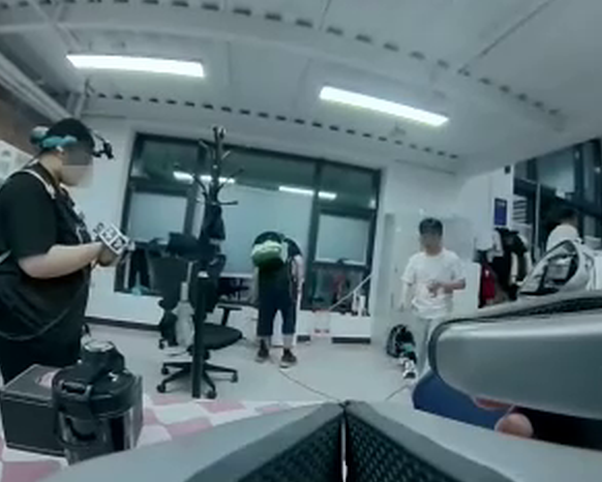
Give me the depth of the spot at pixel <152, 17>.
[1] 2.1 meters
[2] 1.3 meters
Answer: 1
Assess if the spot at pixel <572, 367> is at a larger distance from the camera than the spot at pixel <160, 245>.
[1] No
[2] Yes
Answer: 1
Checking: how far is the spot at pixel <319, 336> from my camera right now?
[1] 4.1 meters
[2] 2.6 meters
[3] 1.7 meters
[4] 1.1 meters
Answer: 1
